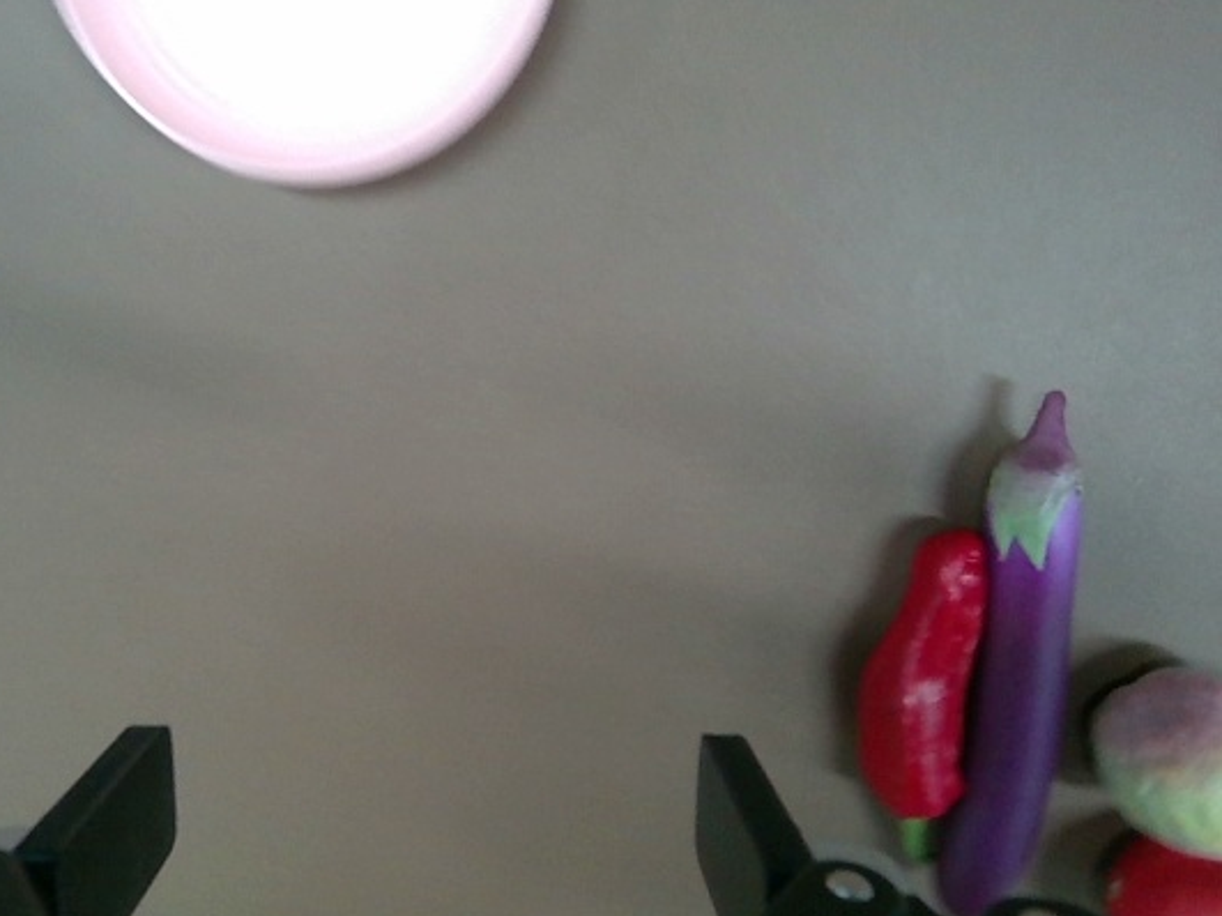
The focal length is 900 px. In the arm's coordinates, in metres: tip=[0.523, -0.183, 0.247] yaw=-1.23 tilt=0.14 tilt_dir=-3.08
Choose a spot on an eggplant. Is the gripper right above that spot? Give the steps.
Eggplant: pixel (1034, 495)
Spot straight below the gripper: (490, 466)
Gap right in the image ~ 0.224 m
Gap up in the image ~ -0.005 m
Image right, in the arm's axes = (cos(yaw), sin(yaw)) = (cos(-1.23), sin(-1.23)) = (0.334, -0.942)
Image up, in the arm's axes = (-sin(yaw), cos(yaw)) = (0.942, 0.334)
Move = gap right * image right + gap up * image up = 0.224 * (0.334, -0.942) + (-0.005) * (0.942, 0.334) = (0.070, -0.213) m
Goal = tip + move = (0.523, -0.183) + (0.070, -0.213) = (0.593, -0.396) m
Length of the move = sqrt(0.070**2 + (-0.213)**2) = 0.224 m
Lined up (within 0.02 m)? 0.224 >= 0.02, so no
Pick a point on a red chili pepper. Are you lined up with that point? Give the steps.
Red chili pepper: pixel (917, 673)
Spot straight below the gripper: (490, 466)
Gap right in the image ~ 0.187 m
Gap up in the image ~ -0.088 m
Image right, in the arm's axes = (cos(yaw), sin(yaw)) = (cos(-1.23), sin(-1.23)) = (0.334, -0.942)
Image up, in the arm's axes = (-sin(yaw), cos(yaw)) = (0.942, 0.334)
Move = gap right * image right + gap up * image up = 0.187 * (0.334, -0.942) + (-0.088) * (0.942, 0.334) = (-0.020, -0.206) m
Goal = tip + move = (0.523, -0.183) + (-0.020, -0.206) = (0.503, -0.389) m
Length of the move = sqrt((-0.020)**2 + (-0.206)**2) = 0.207 m
Lined up (within 0.02 m)? 0.207 >= 0.02, so no
